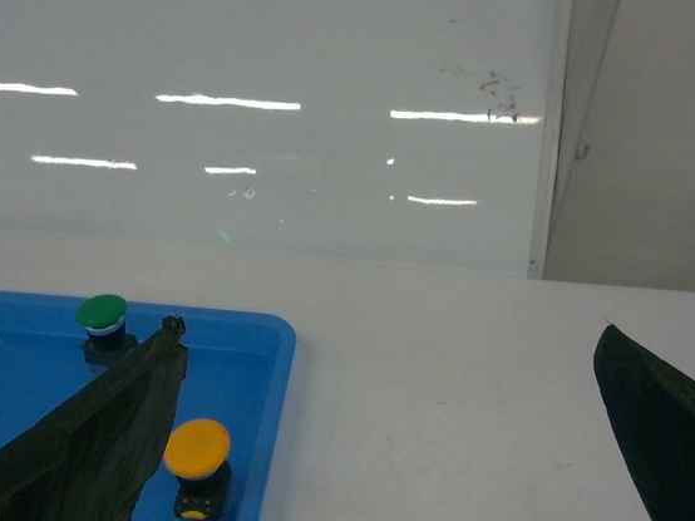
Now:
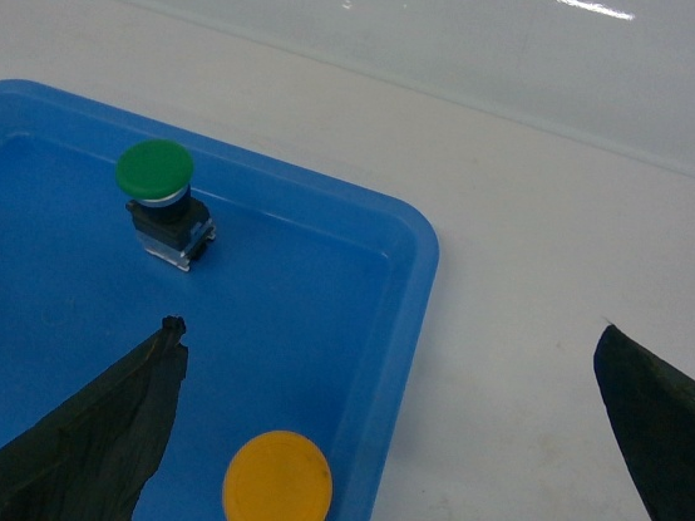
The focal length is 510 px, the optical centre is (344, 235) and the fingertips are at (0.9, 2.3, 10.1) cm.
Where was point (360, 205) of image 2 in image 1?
[239, 321]
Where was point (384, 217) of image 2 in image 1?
[256, 325]
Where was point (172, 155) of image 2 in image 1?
[112, 298]
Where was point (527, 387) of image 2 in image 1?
[372, 411]
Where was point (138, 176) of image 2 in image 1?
[90, 313]
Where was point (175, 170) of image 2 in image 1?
[115, 305]
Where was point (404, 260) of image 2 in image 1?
[273, 349]
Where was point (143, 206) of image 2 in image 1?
[94, 337]
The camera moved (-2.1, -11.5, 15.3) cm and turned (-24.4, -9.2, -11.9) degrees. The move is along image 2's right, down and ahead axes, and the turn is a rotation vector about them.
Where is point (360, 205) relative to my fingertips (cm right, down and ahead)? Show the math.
In image 1: (239, 321)
Lens distortion: small
With the camera's turn undone = (239, 321) rotated by (24.4, 9.2, 11.9) degrees = (329, 86)
Disparity in y = 86 - 205 = -119 px
Pixels from centre = 86 - 235 = -149 px
Depth = (focal length × move down - pixels from centre × move ahead) / disparity = (510 × (-11.5) - (-149) × 15.3) / (-119) = (-5865 - (-2279.7)) / (-119) = -3585.3 / (-119) = 30.1 cm
Right of the camera = (x - centre x) × depth / focal length = (360 - 344) × 30.1 / 510 = 0.9 cm
Down from the camera = (y - centre y) × depth / focal length = (205 - 235) × 30.1 / 510 = -1.8 cm
From the fingertips = (right, down, depth) - fingertips = (0.9, -1.8, 30.1) - (0.9, 2.3, 10.1) = (0.0, -4.1, 20.0) cm
Between the fingers? no
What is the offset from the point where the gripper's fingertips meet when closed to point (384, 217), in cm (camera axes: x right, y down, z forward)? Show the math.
In image 1: (256, 325)
Lens distortion: small
With the camera's turn undone = (256, 325) rotated by (24.4, 9.2, 11.9) degrees = (345, 94)
Disparity in y = 94 - 217 = -123 px
Pixels from centre = 94 - 235 = -141 px
Depth = (focal length × move down - pixels from centre × move ahead) / disparity = (510 × (-11.5) - (-141) × 15.3) / (-123) = (-5865 - (-2157.3)) / (-123) = -3707.7 / (-123) = 30.1 cm
Right of the camera = (x - centre x) × depth / focal length = (384 - 344) × 30.1 / 510 = 2.4 cm
Down from the camera = (y - centre y) × depth / focal length = (217 - 235) × 30.1 / 510 = -1.1 cm
From the fingertips = (right, down, depth) - fingertips = (2.4, -1.1, 30.1) - (0.9, 2.3, 10.1) = (1.5, -3.4, 20.0) cm
Between the fingers? no
